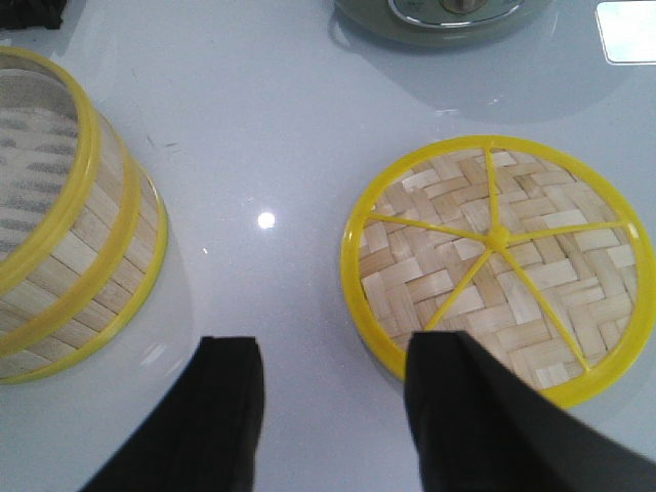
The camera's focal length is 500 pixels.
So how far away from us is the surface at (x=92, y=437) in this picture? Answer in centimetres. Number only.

36.4

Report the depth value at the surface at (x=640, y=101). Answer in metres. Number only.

0.446

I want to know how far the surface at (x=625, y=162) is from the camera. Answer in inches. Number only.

16.6

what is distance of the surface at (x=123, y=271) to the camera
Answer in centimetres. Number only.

37.2

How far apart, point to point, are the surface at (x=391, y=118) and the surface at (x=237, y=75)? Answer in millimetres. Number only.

165

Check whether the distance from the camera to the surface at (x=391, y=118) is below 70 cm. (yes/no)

yes

